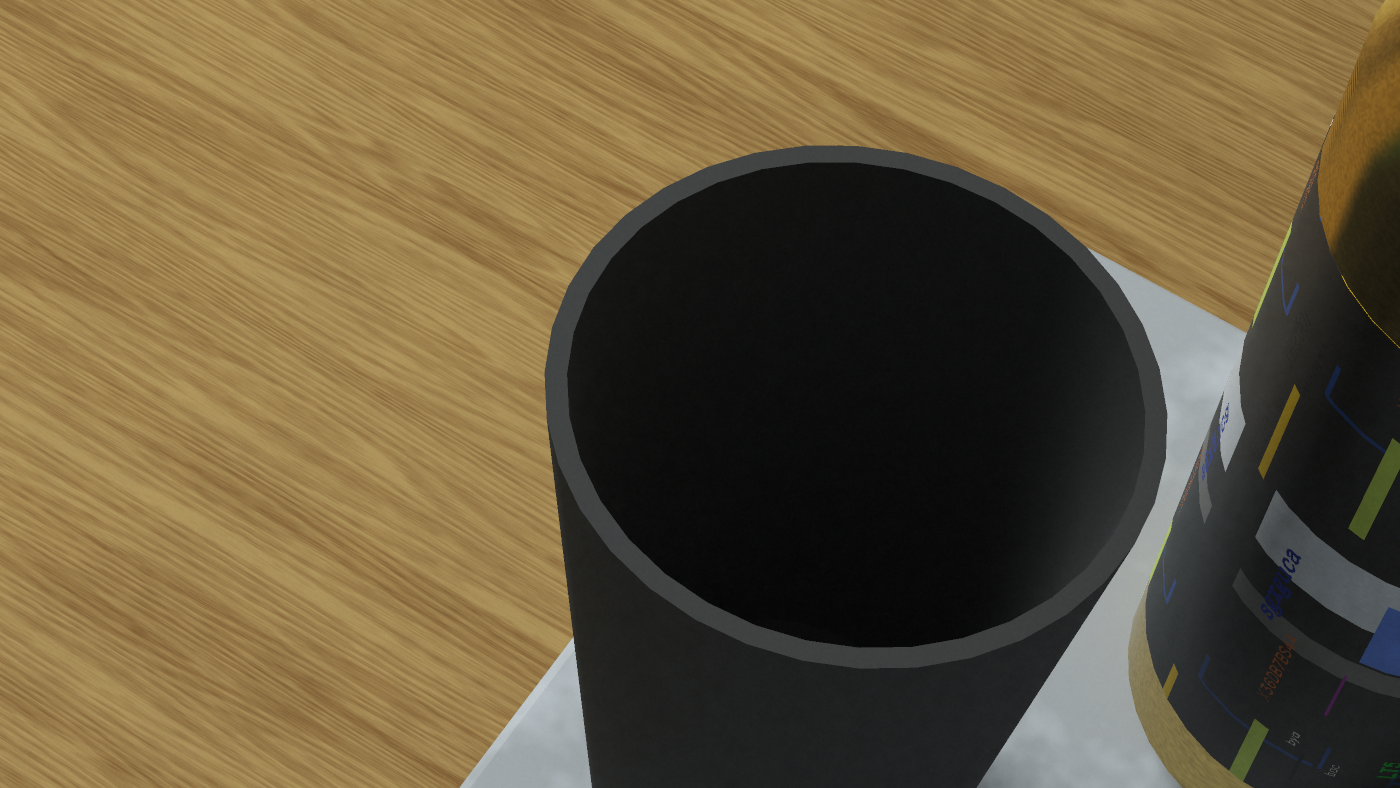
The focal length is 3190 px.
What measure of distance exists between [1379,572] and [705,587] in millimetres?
117

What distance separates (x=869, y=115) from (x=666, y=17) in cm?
11.4

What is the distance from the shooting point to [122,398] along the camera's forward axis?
143.7cm

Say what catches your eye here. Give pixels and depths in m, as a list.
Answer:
- cup (838, 470): 0.499 m

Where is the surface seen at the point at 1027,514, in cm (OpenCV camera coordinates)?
(4.9, 1.8, 47.3)

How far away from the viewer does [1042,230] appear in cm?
44.4

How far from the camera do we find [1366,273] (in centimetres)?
41.5

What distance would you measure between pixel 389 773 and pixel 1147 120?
1.688 feet

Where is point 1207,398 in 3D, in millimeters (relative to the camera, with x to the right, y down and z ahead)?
(90, 1, 568)

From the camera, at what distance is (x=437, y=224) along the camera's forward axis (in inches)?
59.26

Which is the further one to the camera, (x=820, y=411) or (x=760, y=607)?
(x=760, y=607)

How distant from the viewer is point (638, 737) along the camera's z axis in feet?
1.492

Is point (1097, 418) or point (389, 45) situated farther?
point (389, 45)

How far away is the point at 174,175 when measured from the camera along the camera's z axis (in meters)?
1.508

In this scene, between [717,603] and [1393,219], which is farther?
[717,603]

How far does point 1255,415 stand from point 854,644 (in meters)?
0.097

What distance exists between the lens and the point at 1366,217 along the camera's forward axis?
16.19 inches

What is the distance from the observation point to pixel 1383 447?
1.413 ft
